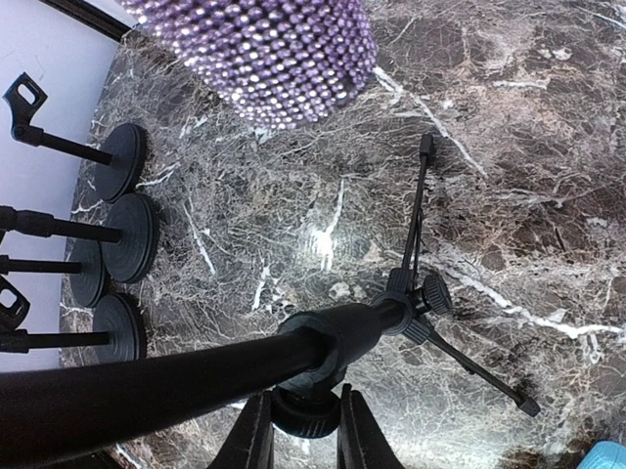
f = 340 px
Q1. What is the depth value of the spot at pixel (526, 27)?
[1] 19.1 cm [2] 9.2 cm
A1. [1] 19.1 cm

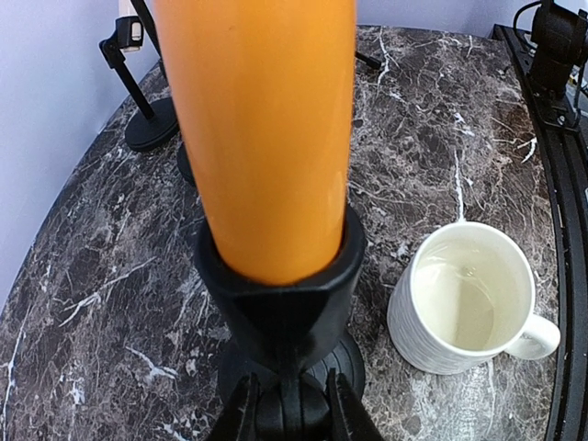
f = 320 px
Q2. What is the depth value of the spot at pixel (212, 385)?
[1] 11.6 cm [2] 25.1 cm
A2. [2] 25.1 cm

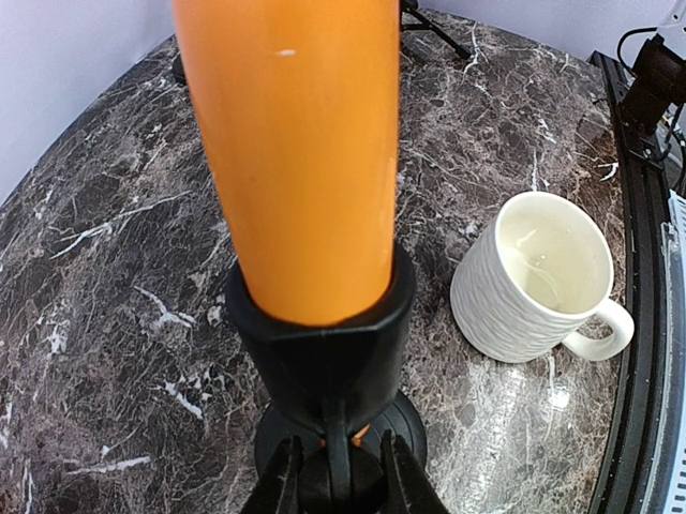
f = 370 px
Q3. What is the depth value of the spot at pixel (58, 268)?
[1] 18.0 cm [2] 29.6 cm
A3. [2] 29.6 cm

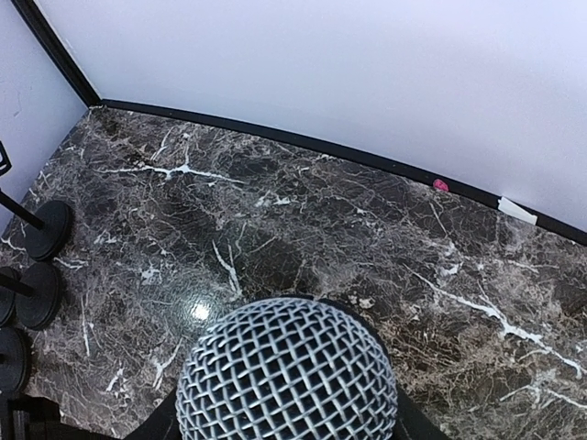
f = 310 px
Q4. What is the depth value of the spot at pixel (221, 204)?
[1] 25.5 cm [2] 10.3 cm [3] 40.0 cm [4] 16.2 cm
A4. [3] 40.0 cm

